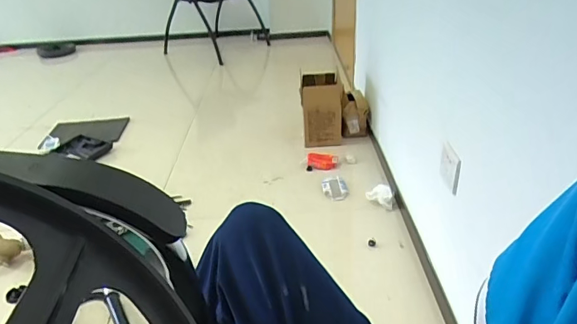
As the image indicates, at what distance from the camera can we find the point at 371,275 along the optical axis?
44.54 inches

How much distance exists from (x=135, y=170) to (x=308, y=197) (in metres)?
0.820

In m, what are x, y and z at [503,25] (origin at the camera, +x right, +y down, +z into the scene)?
(0.245, -0.156, 0.492)

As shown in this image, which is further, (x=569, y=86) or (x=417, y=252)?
(x=417, y=252)

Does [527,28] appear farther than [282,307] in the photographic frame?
Yes

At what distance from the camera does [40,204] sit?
317 millimetres

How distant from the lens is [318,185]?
4.861 feet

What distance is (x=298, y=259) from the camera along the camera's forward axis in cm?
51.4

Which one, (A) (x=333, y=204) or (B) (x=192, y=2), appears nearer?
(A) (x=333, y=204)

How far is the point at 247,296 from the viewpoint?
1.593 feet

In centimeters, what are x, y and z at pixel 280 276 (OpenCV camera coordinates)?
(-0.9, 13.0, 49.0)

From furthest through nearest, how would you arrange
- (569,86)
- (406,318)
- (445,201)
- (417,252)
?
(417,252)
(406,318)
(445,201)
(569,86)

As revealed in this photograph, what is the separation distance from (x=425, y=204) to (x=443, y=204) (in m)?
0.037

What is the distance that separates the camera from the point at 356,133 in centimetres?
174.1

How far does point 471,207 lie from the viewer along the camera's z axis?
889mm

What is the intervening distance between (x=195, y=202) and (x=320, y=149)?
0.509 meters

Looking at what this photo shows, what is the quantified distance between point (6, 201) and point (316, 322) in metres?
0.324

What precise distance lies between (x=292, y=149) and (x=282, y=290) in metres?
1.106

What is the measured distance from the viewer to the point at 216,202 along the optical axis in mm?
1476

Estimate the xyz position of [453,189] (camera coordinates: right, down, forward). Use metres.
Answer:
(0.338, 0.056, 0.885)

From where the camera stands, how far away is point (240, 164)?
1.492 m

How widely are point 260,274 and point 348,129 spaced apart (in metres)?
1.274

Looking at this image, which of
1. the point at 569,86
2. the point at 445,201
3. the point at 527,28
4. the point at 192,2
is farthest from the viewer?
the point at 192,2
